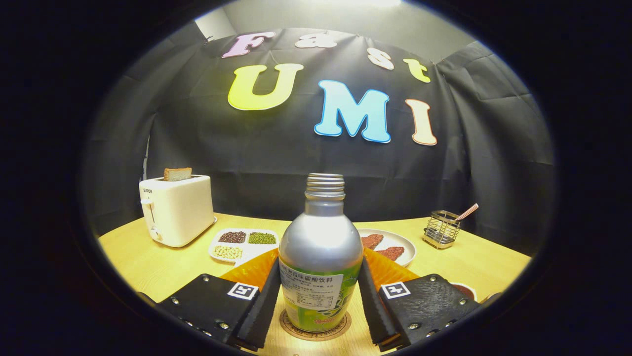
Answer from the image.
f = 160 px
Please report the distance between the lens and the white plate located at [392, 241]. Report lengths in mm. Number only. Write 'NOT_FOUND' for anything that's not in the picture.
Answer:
360
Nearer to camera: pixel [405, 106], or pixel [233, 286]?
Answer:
pixel [233, 286]
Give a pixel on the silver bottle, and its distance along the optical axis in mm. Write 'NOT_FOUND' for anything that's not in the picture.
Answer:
[320, 242], 91 mm
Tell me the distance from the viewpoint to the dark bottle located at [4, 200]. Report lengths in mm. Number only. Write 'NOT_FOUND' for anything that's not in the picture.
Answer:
NOT_FOUND
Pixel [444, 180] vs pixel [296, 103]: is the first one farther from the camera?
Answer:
Yes.
